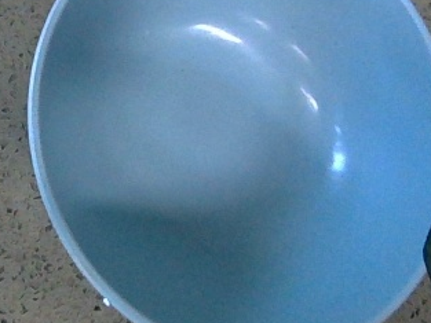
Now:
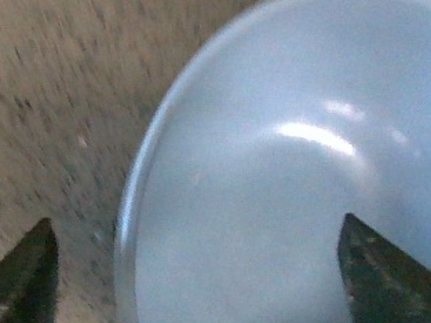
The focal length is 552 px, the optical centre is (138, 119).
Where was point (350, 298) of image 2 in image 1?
on the gripper
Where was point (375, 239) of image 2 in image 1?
on the gripper
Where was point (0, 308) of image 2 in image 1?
on the gripper
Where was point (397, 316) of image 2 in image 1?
on the gripper
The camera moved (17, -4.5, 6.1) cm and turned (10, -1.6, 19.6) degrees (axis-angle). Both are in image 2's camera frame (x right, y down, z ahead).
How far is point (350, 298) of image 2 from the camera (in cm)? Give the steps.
Match in image 1: it moves with the camera, so can't triangulate
Depth ~ 9.3 cm
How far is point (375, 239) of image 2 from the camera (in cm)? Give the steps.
Match in image 1: it moves with the camera, so can't triangulate
Depth ~ 9.2 cm
